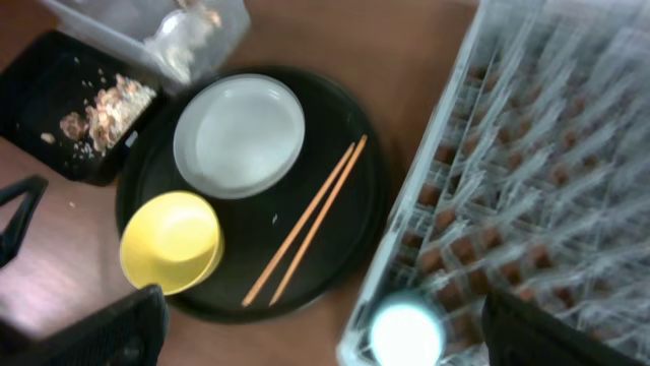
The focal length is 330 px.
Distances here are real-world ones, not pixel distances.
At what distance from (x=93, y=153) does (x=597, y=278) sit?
2.203 feet

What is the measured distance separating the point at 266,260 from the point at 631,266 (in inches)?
16.23

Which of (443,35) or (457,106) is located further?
(443,35)

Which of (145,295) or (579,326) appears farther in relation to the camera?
(579,326)

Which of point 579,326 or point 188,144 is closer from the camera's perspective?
point 579,326

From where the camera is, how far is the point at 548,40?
44.0cm

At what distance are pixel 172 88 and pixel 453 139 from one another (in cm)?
42.0

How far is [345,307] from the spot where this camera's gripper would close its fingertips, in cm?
31.7

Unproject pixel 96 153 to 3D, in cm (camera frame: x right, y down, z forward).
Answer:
(-33.4, -4.3, 48.5)

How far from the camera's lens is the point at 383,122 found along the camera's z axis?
472 millimetres

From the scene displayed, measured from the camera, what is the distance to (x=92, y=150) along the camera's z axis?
0.49 metres

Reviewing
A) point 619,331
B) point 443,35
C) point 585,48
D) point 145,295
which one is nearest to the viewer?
point 145,295

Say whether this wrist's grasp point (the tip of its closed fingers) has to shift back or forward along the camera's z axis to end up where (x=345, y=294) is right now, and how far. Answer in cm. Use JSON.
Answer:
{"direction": "forward", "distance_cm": 29.9}

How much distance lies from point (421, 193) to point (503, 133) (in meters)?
0.14

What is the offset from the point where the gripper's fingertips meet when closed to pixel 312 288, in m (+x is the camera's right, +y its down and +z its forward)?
(-0.012, 0.093, 0.302)

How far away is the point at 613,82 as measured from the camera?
42.1 centimetres

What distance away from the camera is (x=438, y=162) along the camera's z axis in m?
0.43

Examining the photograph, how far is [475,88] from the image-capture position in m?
0.46

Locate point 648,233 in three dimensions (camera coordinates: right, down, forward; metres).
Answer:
(0.362, 0.057, 0.363)

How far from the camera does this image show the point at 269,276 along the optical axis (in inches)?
15.96

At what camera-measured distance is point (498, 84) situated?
0.45m

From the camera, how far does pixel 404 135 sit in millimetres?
461

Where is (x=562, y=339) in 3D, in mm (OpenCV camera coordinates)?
(48, 31, 65)

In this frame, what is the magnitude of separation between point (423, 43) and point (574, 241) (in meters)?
0.35

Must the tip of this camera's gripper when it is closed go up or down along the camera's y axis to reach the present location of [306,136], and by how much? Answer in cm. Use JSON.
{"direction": "up", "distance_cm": 9.9}

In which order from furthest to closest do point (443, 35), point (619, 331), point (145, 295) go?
point (443, 35) > point (619, 331) > point (145, 295)

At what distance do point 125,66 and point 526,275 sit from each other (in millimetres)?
628
